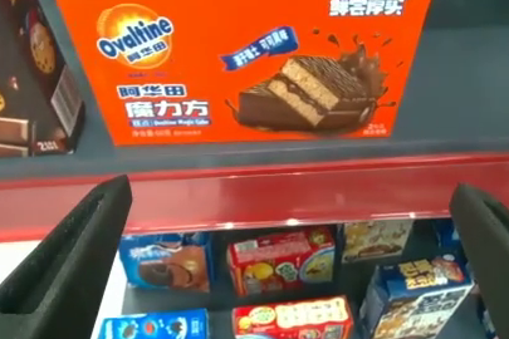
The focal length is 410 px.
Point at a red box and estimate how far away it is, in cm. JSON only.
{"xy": [295, 327], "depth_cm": 52.5}
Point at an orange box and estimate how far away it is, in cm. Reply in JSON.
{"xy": [270, 62], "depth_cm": 21.0}
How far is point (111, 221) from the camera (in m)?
0.110
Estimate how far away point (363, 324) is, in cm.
57.4
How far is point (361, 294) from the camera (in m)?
0.623
